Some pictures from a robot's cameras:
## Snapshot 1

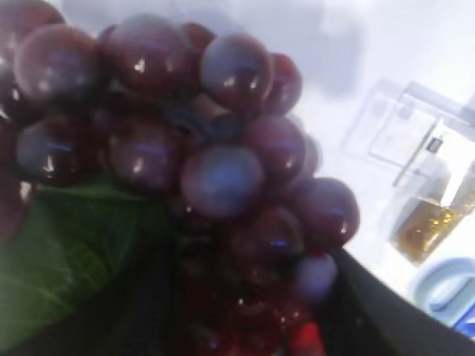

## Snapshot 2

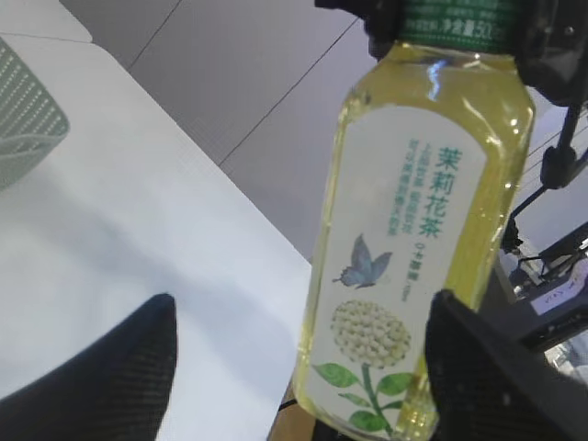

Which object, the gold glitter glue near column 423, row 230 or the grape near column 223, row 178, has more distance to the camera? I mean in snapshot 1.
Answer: the gold glitter glue
